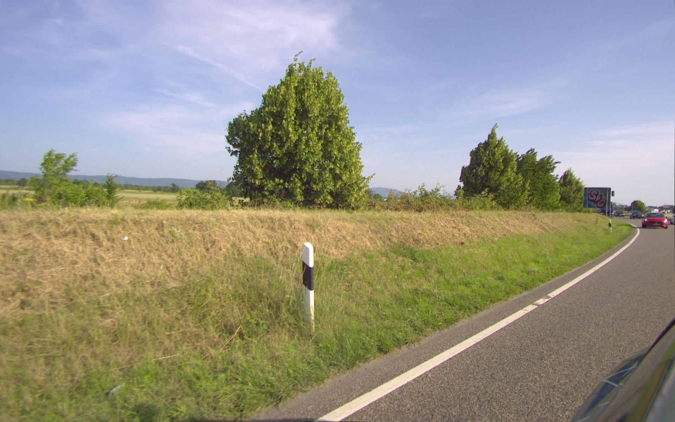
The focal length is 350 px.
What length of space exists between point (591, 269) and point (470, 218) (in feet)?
10.3

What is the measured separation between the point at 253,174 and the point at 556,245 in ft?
34.5

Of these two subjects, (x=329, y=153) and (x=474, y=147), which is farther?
(x=474, y=147)

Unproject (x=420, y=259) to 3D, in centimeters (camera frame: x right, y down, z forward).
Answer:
(169, 98, 675)

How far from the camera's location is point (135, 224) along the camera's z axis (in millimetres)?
4267

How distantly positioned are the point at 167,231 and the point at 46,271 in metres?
1.27

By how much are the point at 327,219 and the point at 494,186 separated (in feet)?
57.5

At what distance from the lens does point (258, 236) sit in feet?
16.7

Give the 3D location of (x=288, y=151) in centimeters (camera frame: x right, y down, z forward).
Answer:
(-119, -143, 925)

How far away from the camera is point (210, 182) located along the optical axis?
7.79 meters

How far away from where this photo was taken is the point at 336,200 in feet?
33.5

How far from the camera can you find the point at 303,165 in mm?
9007

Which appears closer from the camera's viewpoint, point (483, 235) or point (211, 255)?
point (211, 255)

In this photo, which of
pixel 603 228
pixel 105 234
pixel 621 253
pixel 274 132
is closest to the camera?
pixel 105 234

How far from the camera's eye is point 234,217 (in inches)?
211

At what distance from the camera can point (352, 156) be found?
386 inches

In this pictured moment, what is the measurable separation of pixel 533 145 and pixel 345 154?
86.9ft

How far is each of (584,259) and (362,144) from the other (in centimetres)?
726

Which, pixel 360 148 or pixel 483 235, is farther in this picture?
pixel 360 148

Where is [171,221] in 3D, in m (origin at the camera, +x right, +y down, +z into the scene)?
(-2.14, 0.18, 4.62)

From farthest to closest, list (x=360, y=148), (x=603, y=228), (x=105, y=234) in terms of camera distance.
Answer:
(x=603, y=228) > (x=360, y=148) > (x=105, y=234)

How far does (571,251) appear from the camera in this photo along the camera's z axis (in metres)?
11.0

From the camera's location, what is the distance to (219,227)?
4903 millimetres
